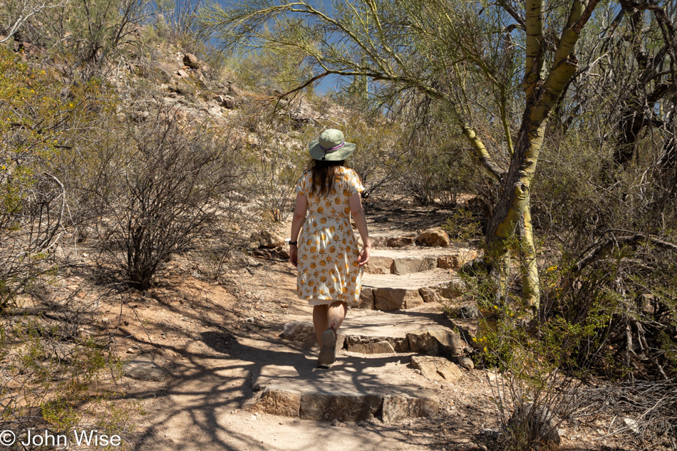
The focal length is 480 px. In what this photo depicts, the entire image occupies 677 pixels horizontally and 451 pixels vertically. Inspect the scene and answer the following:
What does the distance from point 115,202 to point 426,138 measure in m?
4.86

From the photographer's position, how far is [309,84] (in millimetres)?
5555

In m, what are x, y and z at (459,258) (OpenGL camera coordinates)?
(1.60, -0.43, -6.33)

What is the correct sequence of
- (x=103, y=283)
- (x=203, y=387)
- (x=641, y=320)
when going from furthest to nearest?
(x=103, y=283), (x=203, y=387), (x=641, y=320)

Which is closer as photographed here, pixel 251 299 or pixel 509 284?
pixel 509 284

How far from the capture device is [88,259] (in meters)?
4.62

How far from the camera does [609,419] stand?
9.27ft

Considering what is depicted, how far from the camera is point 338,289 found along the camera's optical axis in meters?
3.46

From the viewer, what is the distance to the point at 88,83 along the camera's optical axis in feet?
19.5

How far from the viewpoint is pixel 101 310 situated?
3.82 metres

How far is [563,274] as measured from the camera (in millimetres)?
2693

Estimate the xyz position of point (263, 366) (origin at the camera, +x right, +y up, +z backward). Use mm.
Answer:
(-582, -1093, -3699)

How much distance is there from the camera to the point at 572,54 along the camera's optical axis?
10.9ft

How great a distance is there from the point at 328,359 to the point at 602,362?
1976 millimetres

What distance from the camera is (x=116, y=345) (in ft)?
11.5

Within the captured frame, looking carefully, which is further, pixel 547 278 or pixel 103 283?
pixel 103 283

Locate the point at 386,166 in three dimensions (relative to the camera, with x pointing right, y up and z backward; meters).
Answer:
(1.15, 1.41, -11.38)

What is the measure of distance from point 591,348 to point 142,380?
3.09m

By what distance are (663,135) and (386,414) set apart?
9.20ft

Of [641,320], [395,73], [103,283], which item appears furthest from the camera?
[395,73]

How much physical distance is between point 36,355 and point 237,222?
3.51 m

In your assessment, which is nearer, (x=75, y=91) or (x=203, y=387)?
(x=203, y=387)

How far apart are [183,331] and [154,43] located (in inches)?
467
